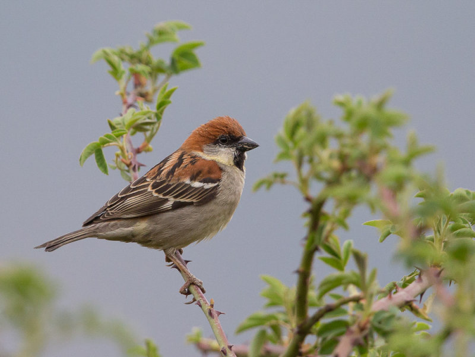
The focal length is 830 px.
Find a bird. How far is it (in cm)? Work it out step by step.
Location: (177, 196)
Edges: (46, 250), (256, 143)
Apparent size = sqrt((256 - 46)^2 + (250 - 143)^2) = 236 px
True size ≈ 12.6 cm
Distance = focal length * true size / apparent size = 830 * 12.6 / 236 = 44.3 cm
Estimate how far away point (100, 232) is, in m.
0.425
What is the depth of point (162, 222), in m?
0.435
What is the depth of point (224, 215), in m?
0.450
